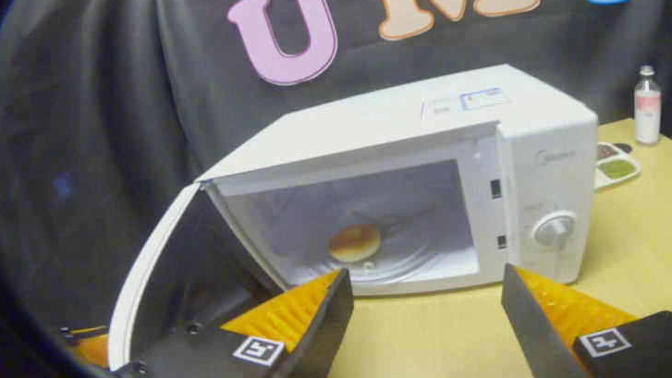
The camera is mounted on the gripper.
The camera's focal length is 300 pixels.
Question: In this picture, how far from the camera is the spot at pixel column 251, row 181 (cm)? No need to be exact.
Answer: 32 cm

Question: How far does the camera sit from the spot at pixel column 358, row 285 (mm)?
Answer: 375 mm

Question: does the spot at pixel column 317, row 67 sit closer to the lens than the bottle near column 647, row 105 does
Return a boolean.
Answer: false

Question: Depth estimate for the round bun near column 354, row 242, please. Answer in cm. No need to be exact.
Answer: 43 cm

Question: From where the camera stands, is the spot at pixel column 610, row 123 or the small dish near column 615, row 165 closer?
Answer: the small dish near column 615, row 165

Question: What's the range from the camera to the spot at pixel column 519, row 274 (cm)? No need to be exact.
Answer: 11 cm

